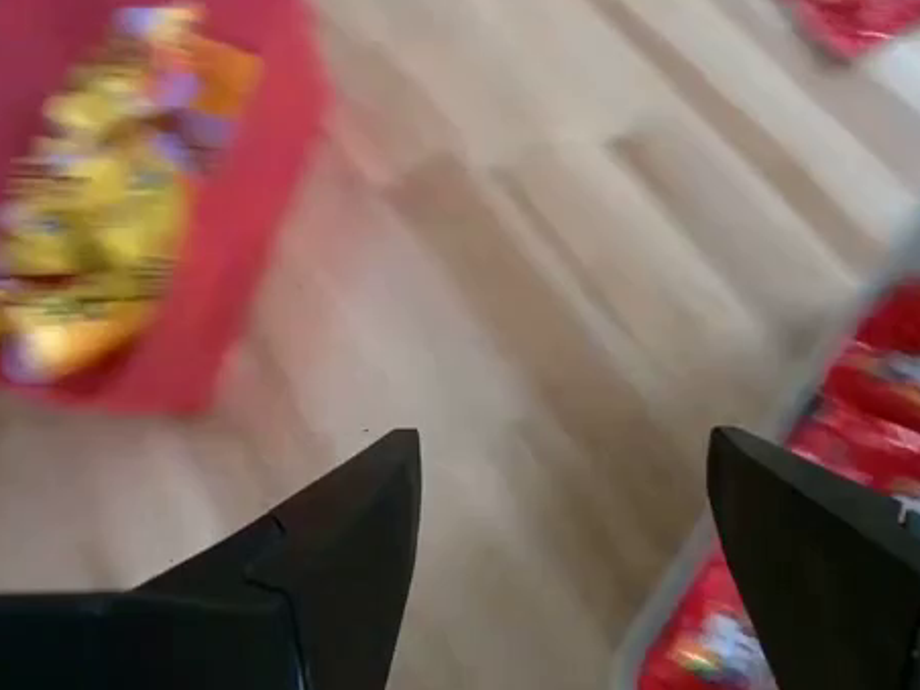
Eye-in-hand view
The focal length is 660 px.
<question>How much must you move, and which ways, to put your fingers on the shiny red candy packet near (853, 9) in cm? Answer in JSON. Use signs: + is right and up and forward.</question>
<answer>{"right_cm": 14.4, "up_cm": 9.3, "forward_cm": 23.4}</answer>
